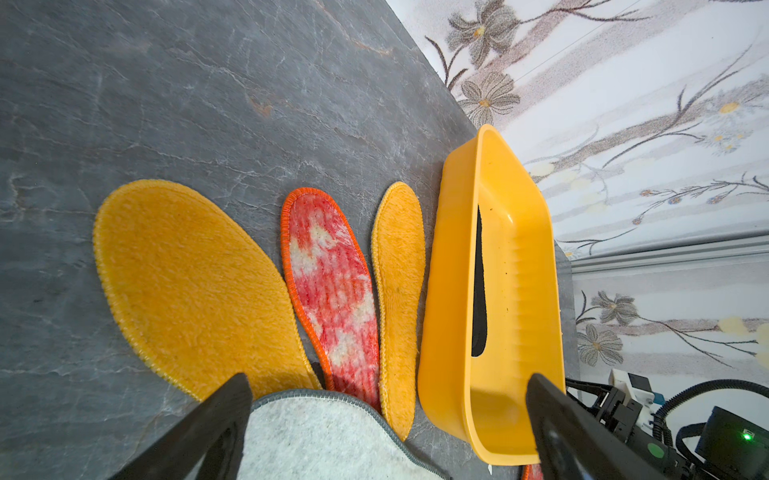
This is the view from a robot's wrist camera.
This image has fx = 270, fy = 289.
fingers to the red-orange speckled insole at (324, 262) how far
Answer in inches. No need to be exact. Approx. 5 in
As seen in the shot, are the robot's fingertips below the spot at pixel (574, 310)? Yes
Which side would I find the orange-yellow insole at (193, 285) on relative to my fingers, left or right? Left
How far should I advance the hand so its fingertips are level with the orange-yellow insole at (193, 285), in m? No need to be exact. Approx. 0.06 m
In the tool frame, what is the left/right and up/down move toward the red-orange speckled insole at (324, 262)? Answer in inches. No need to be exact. Left: 2 in, then down: 1 in
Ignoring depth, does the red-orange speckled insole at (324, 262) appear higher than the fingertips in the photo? Yes
